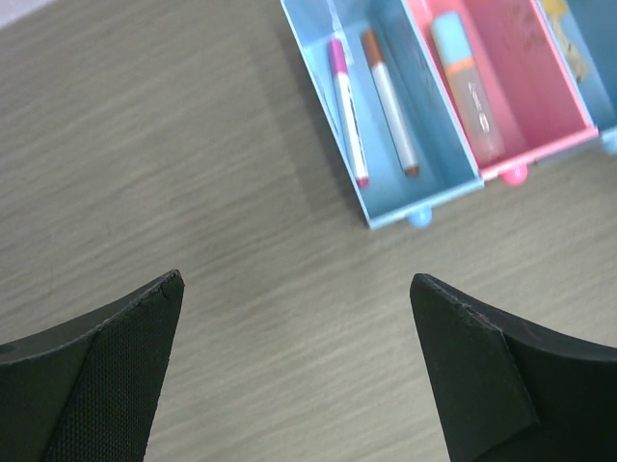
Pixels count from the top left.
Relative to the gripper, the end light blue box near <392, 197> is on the right.
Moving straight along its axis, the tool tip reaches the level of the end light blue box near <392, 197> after 13.7 cm.
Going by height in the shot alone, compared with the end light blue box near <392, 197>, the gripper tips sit lower.
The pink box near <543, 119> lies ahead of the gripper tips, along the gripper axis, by 15.0 cm.
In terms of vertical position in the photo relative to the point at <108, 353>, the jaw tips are further up.
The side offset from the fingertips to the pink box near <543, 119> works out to 17.1 cm to the right.
